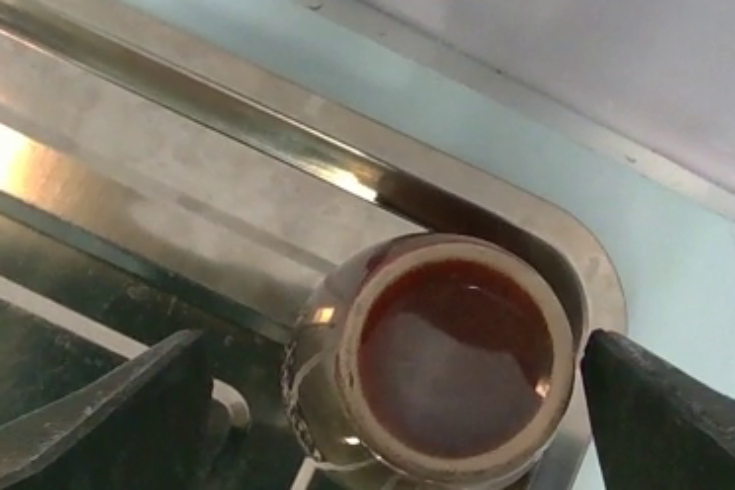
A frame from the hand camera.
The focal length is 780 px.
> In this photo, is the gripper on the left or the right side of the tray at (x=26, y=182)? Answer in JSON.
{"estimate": "right"}
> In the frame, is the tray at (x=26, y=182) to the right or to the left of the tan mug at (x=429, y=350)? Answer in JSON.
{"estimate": "left"}
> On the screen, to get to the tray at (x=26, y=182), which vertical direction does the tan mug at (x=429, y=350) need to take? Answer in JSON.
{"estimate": "up"}
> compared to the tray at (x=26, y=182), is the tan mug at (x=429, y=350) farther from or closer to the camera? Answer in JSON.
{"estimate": "closer"}
